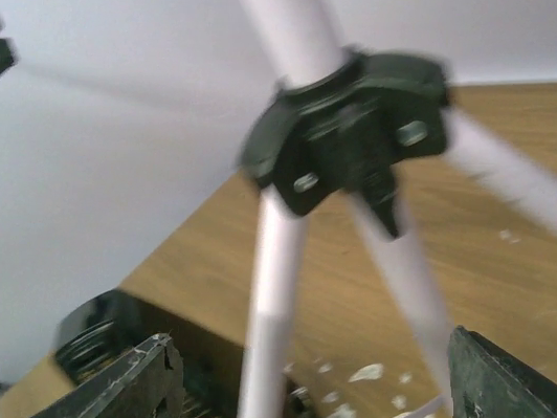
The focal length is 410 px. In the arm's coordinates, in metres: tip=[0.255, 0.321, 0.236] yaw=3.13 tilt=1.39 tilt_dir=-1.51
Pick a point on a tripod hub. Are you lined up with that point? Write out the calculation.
Tripod hub: pixel (343, 125)
Going straight down, the gripper lands: below the picture
Offset right in the picture ≈ 0.022 m
Offset up in the picture ≈ 0.046 m
Picture right, in the arm's axes = (cos(yaw), sin(yaw)) = (cos(3.13), sin(3.13)) = (-1.000, 0.012)
Picture up, in the arm's axes = (-sin(yaw), cos(yaw)) = (-0.012, -1.000)
Move = offset right * picture right + offset up * picture up = 0.022 * (-1.000, 0.012) + 0.046 * (-0.012, -1.000) = (-0.023, -0.046) m
New position = tip + move = (0.255, 0.321) + (-0.023, -0.046) = (0.232, 0.275) m
Length of the move = sqrt((-0.023)^2 + (-0.046)^2) = 0.051 m
Lined up (within 0.02 m)? 0.051 >= 0.02, so no
